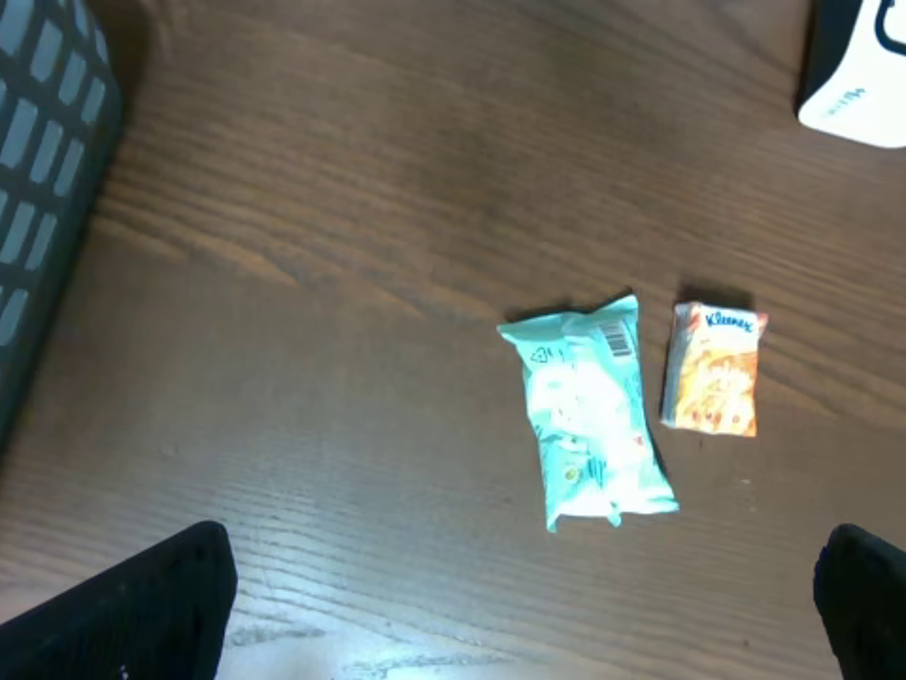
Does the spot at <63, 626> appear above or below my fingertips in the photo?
In the photo, the spot at <63, 626> is below the fingertips.
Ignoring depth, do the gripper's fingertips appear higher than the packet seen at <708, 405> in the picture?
No.
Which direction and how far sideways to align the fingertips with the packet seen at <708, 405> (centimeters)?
10.6 centimeters to the right, approximately.
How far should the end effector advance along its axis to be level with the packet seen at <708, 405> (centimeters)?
The packet seen at <708, 405> is 22.6 centimeters ahead.
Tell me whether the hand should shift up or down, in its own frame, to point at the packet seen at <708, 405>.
The gripper should go down.
